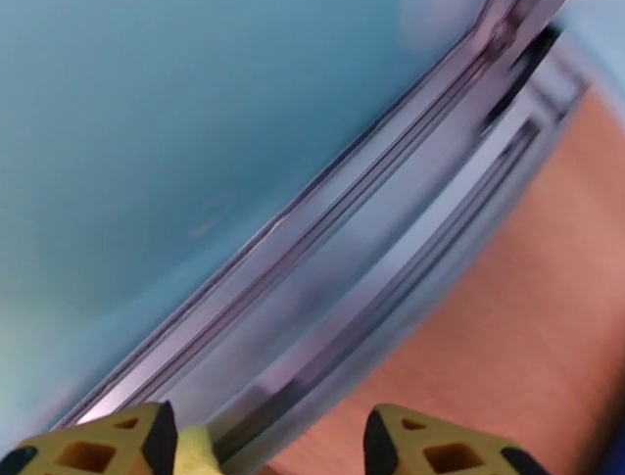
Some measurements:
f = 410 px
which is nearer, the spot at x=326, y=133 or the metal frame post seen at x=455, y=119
The spot at x=326, y=133

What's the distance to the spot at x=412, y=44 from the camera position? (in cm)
Approximately 13.3 cm

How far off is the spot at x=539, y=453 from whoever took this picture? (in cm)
Approximately 12.5 cm

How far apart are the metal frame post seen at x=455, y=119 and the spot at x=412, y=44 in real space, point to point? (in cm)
Approximately 5.7 cm

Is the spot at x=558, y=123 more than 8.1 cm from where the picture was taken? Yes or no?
Yes

